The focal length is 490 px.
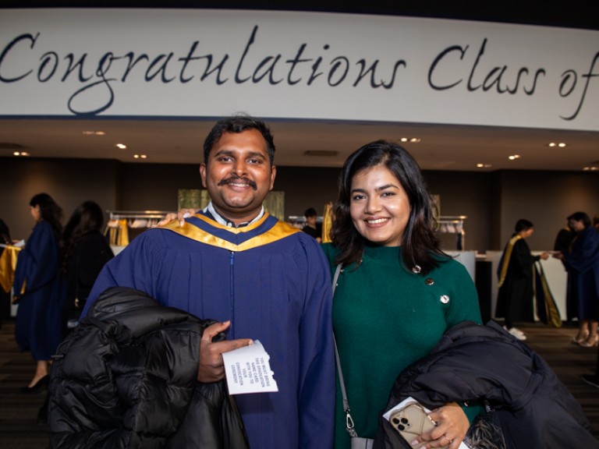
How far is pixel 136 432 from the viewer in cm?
125

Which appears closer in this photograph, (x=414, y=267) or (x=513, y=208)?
(x=414, y=267)

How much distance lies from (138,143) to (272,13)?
383cm

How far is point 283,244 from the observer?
1738 millimetres

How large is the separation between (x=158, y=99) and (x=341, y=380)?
3902 millimetres

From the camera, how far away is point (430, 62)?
4824mm

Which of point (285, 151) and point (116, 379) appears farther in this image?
point (285, 151)

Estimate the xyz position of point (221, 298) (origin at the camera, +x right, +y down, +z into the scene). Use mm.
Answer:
(-260, 247, 1637)

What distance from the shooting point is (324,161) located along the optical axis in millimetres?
9672

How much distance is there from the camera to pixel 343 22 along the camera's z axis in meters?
4.79

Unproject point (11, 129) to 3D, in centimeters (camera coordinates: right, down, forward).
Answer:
(-387, -128, 655)

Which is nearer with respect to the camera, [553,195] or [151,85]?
[151,85]

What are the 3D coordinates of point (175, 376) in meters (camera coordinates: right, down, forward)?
(-0.33, 0.41, 1.31)

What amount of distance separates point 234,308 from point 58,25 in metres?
4.26

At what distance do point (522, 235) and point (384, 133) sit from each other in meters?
2.77

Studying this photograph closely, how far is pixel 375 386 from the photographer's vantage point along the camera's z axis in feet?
5.16

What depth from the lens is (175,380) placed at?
1.32 metres

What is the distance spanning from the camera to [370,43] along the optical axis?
189 inches

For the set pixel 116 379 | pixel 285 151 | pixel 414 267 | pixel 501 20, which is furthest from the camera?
pixel 285 151

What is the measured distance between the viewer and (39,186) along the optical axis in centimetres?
991

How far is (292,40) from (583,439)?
169 inches

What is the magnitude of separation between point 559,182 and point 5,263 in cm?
1050

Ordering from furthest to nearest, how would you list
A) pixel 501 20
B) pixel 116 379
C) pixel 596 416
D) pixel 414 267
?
pixel 501 20
pixel 596 416
pixel 414 267
pixel 116 379
